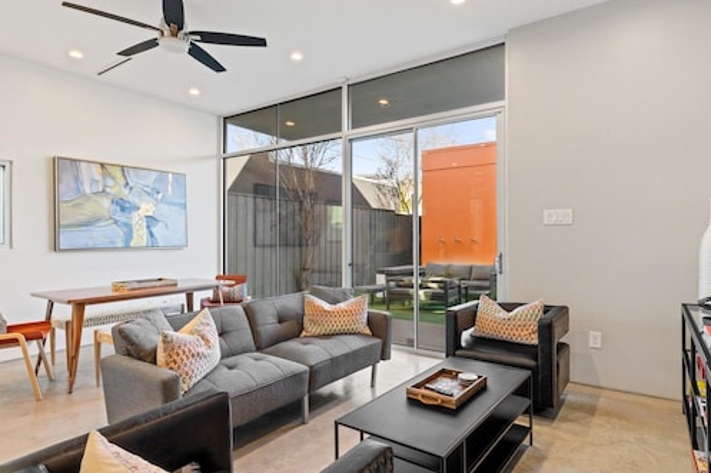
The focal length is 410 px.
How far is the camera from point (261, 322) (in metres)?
3.28

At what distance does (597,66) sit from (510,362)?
258 cm

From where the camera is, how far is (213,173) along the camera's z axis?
6.61 meters

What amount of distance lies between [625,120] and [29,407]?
5211mm

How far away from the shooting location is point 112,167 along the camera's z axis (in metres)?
5.23

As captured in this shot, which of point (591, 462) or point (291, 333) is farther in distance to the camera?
point (291, 333)

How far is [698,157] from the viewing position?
3034mm

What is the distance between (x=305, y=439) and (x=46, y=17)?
4175 millimetres

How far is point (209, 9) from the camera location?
11.8 ft

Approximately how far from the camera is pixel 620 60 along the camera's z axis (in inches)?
131

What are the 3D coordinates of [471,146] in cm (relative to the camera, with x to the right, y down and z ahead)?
(122, -94, 429)

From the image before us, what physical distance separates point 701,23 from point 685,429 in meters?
2.91

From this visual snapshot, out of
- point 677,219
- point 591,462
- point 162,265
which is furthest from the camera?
point 162,265

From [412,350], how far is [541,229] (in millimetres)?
1902

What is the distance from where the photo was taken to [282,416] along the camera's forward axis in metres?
2.98

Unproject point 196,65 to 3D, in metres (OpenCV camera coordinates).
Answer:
(-1.80, -1.94, 4.70)

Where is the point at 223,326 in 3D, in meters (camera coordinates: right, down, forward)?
(-0.96, 0.66, 3.02)

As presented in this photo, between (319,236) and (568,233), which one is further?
(319,236)

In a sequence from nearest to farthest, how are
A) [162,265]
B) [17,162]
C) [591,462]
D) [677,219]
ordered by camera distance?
1. [591,462]
2. [677,219]
3. [17,162]
4. [162,265]

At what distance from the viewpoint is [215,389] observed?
91.3 inches

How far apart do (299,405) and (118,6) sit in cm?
364

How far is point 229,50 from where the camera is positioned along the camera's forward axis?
14.2 feet
